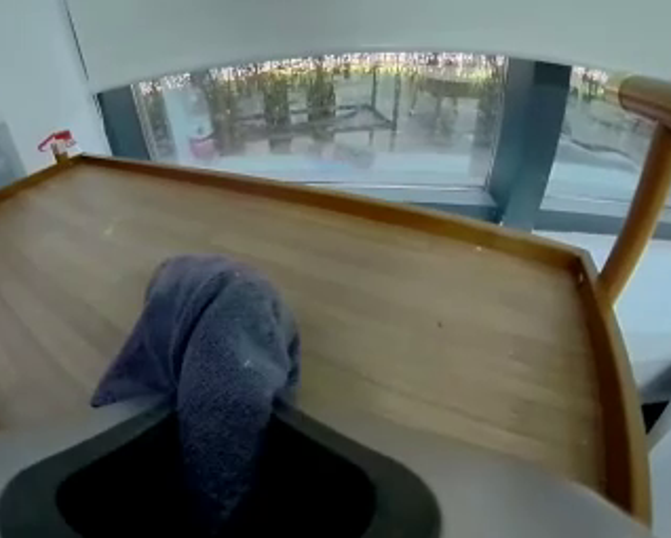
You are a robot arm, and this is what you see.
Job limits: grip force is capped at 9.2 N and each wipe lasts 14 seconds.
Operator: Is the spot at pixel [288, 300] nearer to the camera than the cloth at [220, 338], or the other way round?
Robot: The cloth at [220, 338]
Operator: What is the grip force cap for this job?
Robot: 9.2 N
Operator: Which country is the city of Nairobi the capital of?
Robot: Nairobi is the capital of Kenya.
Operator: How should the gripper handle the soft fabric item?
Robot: Pinch a fold of it firmly and lift it slowly so it doesn't slip or snag.
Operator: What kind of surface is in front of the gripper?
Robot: A wooden surface with a raised rim
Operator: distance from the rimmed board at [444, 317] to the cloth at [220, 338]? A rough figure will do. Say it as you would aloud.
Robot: Fourteen centimetres
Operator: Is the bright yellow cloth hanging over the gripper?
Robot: The cloth is blue-grey, not yellow.
